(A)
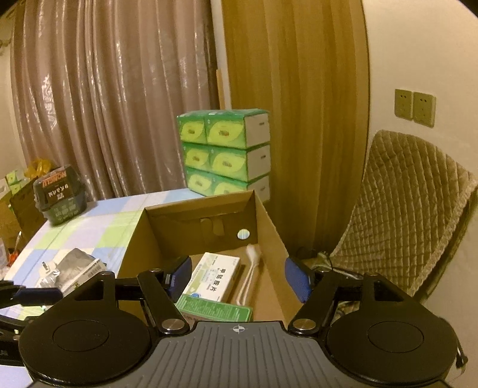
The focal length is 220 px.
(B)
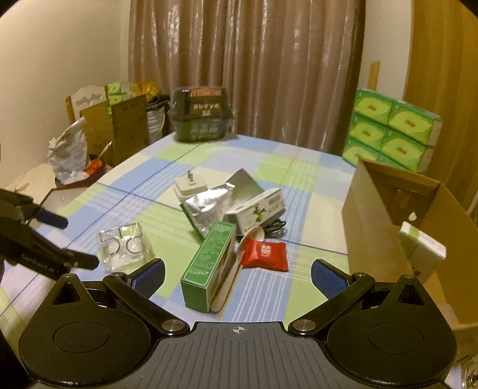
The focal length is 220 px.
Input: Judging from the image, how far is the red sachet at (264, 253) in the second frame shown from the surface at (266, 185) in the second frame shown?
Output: The distance of the red sachet at (264, 253) in the second frame shown from the surface at (266, 185) in the second frame shown is about 22 centimeters.
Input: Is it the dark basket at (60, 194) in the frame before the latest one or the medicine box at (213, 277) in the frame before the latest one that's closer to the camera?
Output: When the dark basket at (60, 194) in the frame before the latest one and the medicine box at (213, 277) in the frame before the latest one are compared by distance to the camera, the closer is the medicine box.
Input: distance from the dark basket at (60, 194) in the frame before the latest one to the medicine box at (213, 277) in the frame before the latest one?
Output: Straight-line distance, the dark basket at (60, 194) in the frame before the latest one to the medicine box at (213, 277) in the frame before the latest one: 62 centimeters.
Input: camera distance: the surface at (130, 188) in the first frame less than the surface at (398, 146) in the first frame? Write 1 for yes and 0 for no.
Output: 0
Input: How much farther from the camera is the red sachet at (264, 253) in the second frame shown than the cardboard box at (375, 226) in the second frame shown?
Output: Relative to the camera, the red sachet at (264, 253) in the second frame shown is deeper than the cardboard box at (375, 226) in the second frame shown by 7 centimeters.
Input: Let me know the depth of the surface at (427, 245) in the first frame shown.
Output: The distance between the camera and the surface at (427, 245) in the first frame shown comes out to 40 centimeters.
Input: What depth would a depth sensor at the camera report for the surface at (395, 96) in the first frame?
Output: Along the camera's viewing axis, the surface at (395, 96) in the first frame is 51 centimeters out.
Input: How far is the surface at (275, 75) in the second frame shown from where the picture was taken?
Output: Seen from the camera, the surface at (275, 75) in the second frame shown lies at a depth of 133 centimeters.
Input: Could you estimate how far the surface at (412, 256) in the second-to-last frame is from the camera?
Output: The surface at (412, 256) in the second-to-last frame lies at roughly 45 centimeters from the camera.
